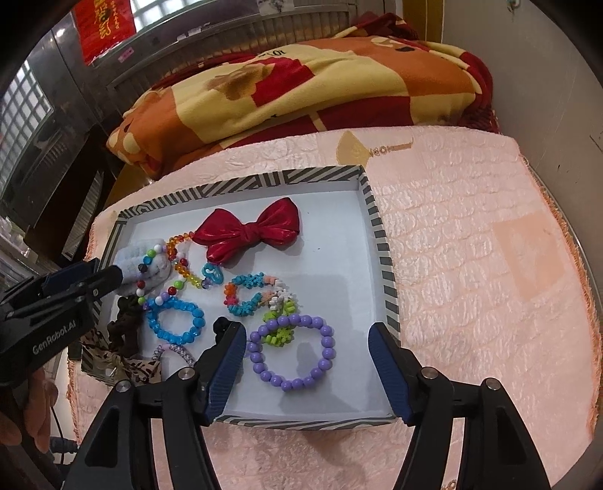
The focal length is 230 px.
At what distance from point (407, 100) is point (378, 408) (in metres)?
0.350

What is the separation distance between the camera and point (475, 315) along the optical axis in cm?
17.1

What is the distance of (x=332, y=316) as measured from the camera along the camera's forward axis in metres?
0.189

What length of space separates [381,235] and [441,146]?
0.203 m

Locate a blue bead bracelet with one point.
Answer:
(196, 320)

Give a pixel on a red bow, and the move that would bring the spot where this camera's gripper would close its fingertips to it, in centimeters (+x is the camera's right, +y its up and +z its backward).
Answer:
(249, 230), offset (-5.2, 7.0, -8.4)

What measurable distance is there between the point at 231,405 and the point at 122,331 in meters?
0.139

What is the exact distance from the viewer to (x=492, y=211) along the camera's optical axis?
21.5 cm

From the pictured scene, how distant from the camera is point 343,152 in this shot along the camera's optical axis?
261mm

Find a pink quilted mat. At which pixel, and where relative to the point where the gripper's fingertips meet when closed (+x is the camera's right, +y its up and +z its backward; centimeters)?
[471, 264], offset (17.0, 3.8, -6.3)

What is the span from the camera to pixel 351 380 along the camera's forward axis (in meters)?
0.164

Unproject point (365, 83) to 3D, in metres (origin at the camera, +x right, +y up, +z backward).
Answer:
(0.076, 0.225, -0.213)

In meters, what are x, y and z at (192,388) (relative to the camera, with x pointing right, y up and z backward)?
(-0.040, -0.043, -0.068)

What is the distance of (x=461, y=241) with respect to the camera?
0.671 ft

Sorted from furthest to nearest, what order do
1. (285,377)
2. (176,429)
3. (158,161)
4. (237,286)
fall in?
1. (158,161)
2. (237,286)
3. (285,377)
4. (176,429)

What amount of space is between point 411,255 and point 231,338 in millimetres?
178

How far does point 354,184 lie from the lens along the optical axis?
0.233m

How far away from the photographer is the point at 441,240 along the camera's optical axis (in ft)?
0.682

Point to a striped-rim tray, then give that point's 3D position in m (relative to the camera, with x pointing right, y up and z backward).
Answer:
[241,185], at (-0.067, 0.088, -0.235)

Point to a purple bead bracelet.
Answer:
(327,352)

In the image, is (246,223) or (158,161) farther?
(158,161)

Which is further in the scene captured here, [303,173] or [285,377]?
[303,173]
